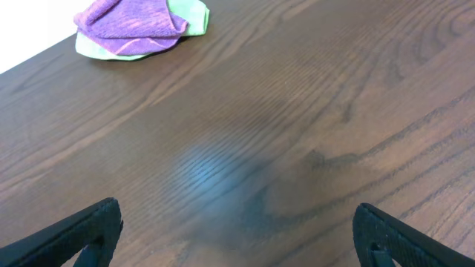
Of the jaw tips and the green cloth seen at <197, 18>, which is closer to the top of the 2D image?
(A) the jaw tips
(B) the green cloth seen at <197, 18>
(B) the green cloth seen at <197, 18>
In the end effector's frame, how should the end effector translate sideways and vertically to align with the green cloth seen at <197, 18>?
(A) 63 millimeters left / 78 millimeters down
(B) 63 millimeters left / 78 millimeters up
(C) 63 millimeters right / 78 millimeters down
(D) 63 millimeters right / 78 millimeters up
(B) 63 millimeters left / 78 millimeters up
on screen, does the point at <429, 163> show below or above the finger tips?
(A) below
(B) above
(B) above
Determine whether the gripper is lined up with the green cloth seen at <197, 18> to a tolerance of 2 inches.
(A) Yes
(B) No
(B) No
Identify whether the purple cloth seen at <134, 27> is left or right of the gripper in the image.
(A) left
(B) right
(A) left
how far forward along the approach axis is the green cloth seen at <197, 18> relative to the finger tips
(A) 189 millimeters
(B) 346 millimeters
(B) 346 millimeters
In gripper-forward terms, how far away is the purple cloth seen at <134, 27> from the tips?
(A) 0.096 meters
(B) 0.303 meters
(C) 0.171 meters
(B) 0.303 meters
